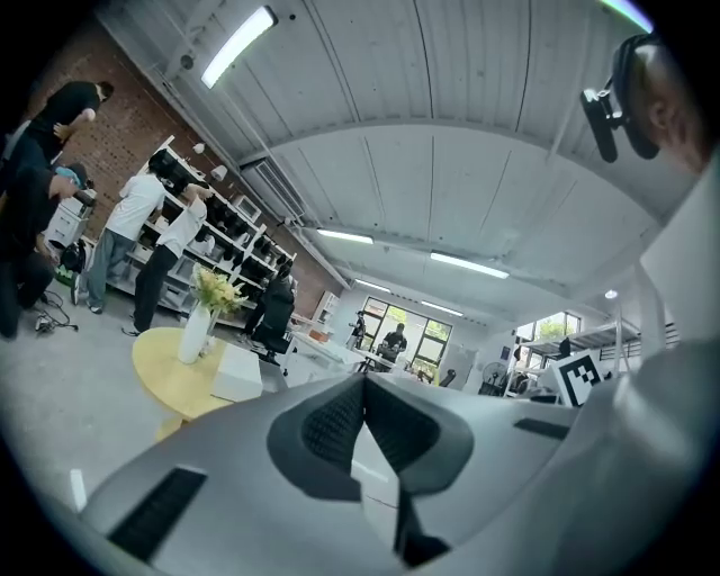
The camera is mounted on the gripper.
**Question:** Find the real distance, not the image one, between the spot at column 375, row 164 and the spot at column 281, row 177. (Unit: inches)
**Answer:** In the real scene, the spot at column 375, row 164 and the spot at column 281, row 177 are separated by 65.9 in, point to point.

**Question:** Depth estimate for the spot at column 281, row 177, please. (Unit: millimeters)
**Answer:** The distance between the lens and the spot at column 281, row 177 is 2435 mm.

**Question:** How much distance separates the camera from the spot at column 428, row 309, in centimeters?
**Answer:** The spot at column 428, row 309 is at a depth of 524.7 cm.

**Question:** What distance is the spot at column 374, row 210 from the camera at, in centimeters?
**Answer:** The distance from the camera to the spot at column 374, row 210 is 267.1 cm.

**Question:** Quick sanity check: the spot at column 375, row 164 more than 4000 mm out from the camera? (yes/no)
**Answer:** no

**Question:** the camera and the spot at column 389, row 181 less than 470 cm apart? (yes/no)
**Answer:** yes

